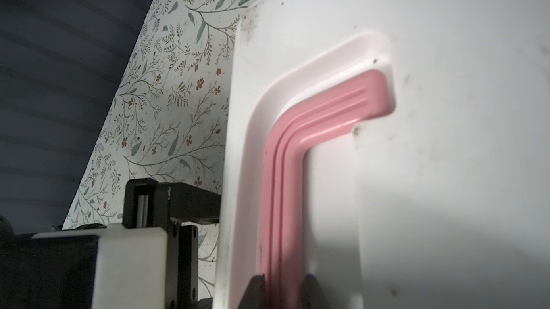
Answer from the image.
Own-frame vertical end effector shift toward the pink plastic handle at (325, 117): Up
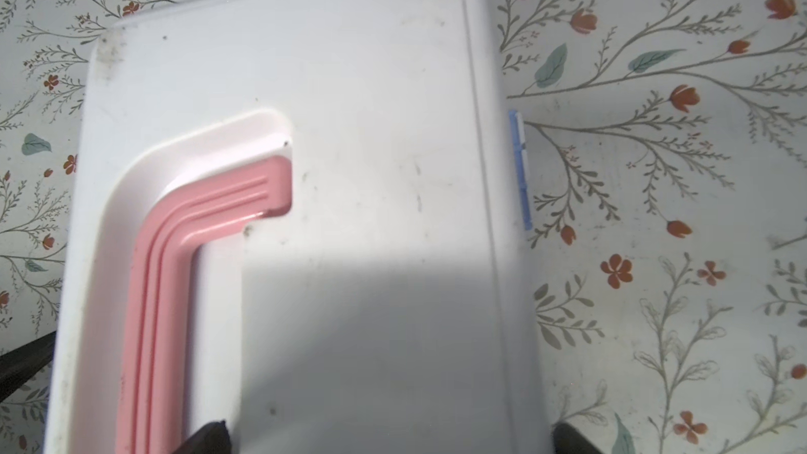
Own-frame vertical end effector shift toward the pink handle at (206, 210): Up
